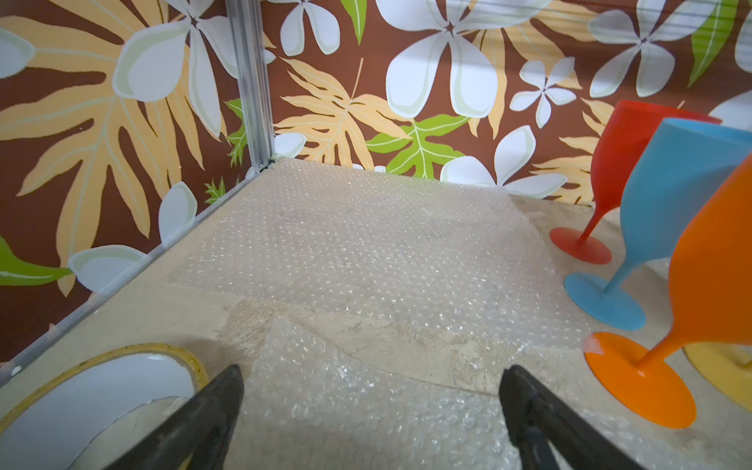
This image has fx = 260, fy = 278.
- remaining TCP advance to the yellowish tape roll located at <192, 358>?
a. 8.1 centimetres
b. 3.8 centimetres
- b
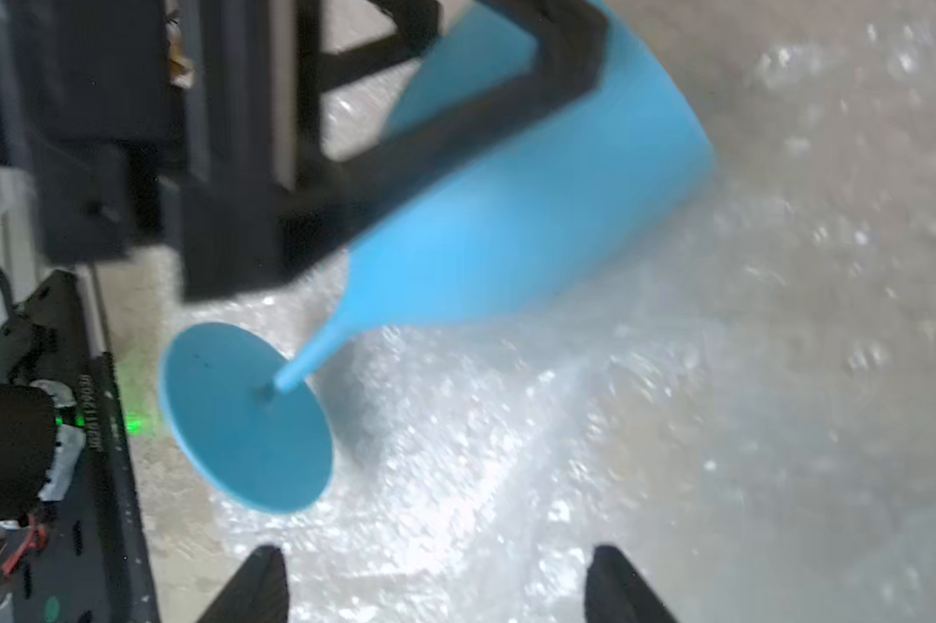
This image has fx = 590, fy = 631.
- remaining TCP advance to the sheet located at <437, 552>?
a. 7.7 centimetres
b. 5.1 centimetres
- a
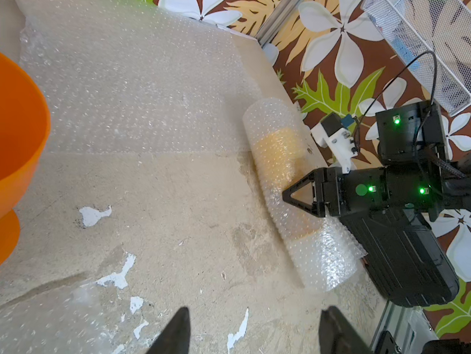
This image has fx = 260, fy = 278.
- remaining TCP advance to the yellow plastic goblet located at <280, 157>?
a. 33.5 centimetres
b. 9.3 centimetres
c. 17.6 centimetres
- a
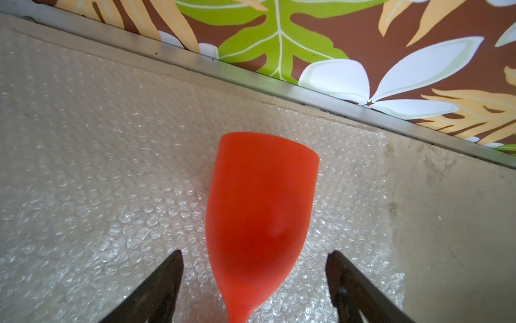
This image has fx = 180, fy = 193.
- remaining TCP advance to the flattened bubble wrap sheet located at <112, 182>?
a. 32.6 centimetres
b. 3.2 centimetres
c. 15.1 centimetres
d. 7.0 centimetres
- d
